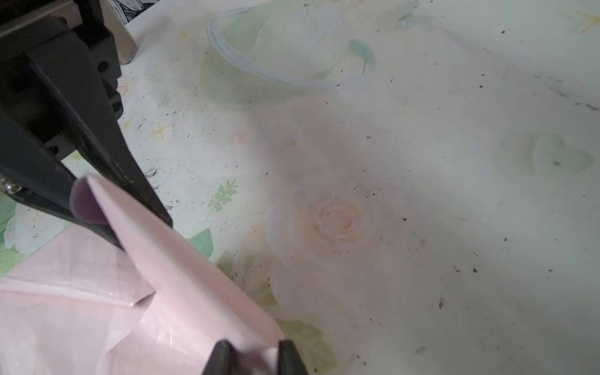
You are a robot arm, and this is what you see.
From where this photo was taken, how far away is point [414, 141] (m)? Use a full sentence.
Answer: Point [414, 141] sits 0.272 m from the camera.
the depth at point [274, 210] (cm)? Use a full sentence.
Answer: Point [274, 210] is at a depth of 26.7 cm.
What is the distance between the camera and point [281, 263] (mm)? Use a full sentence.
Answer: Point [281, 263] has a depth from the camera of 244 mm.
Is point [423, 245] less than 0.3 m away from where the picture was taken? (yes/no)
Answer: yes
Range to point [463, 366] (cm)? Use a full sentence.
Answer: The z-distance from the camera to point [463, 366] is 19.4 cm.
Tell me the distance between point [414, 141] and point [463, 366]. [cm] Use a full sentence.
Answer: A string stretched from point [414, 141] to point [463, 366] would measure 15.8 cm.
